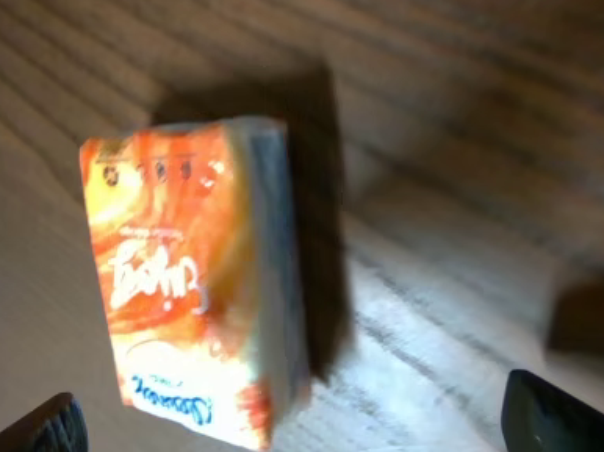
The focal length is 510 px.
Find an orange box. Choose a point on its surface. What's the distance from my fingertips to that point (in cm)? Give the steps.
Where the fingertips would meet: pixel (277, 426), depth ≈ 9.5 cm
Orange box: pixel (186, 182), depth ≈ 9.9 cm
Forward = object depth - fingertip depth = 9.9 - 9.5 = 0.4 cm
Right of the fingertips ≈ -1.8 cm
Down from the fingertips ≈ -4.6 cm
Straight-line distance = sqrt(forward^2 + right^2 + down^2) = sqrt(0.4^2 + (-1.8)^2 + (-4.6)^2) = 5.0 cm
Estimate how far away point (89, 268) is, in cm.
17.2
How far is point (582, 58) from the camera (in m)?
0.084
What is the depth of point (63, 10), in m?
0.145
